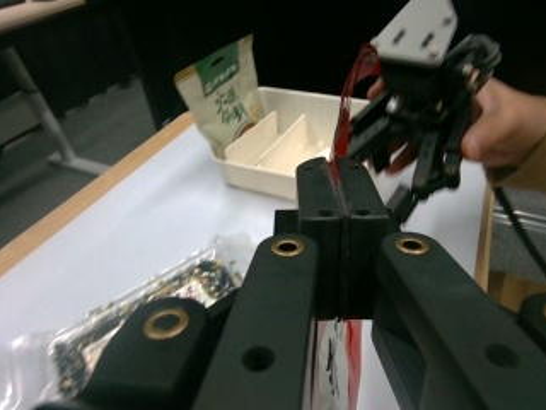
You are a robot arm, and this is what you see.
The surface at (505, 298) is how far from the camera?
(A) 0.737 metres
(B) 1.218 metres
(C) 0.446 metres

(C)

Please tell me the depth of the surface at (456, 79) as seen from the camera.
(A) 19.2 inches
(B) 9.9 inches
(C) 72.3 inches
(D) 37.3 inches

(B)

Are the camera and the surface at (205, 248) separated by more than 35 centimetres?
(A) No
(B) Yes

(B)

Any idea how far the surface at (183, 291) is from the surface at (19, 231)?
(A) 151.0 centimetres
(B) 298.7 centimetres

(A)

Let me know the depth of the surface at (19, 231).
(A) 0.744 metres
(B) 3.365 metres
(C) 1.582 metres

(C)

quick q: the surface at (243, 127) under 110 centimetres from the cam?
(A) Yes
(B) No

(A)

